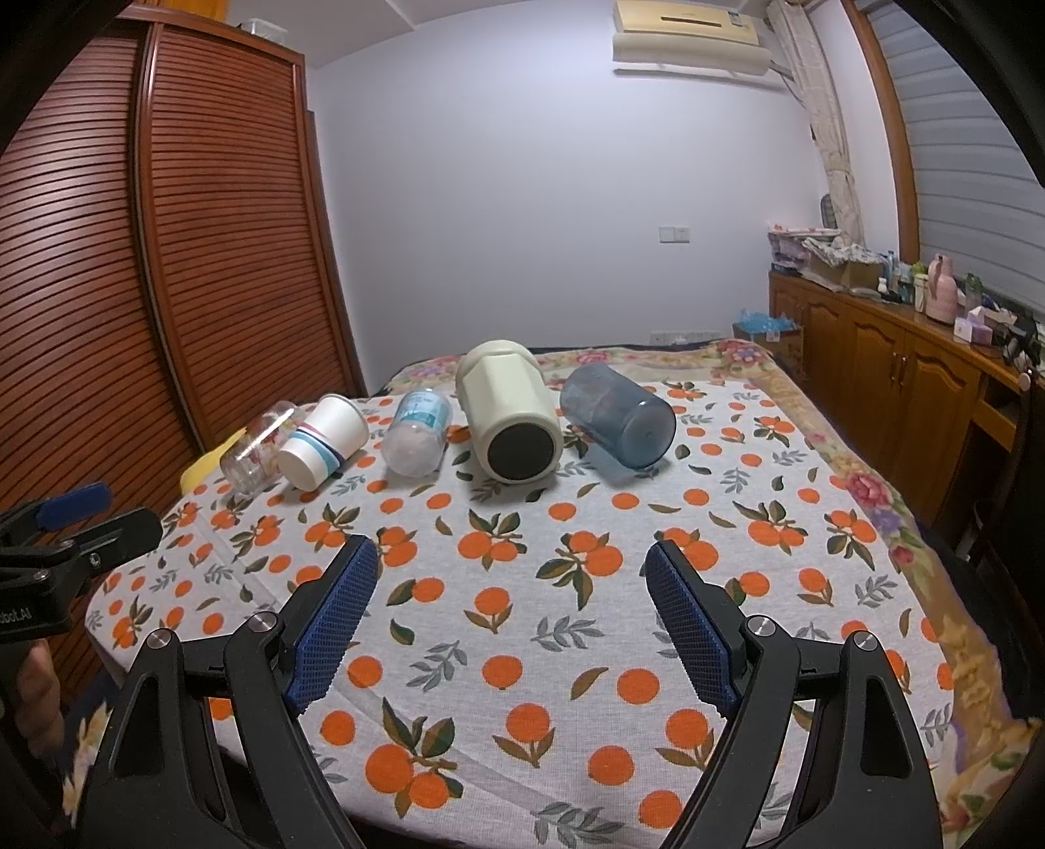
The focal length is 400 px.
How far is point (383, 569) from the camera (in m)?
0.26
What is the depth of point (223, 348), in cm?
80.5
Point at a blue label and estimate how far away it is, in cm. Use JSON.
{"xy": [426, 408], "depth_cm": 36.2}
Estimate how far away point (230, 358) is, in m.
0.83
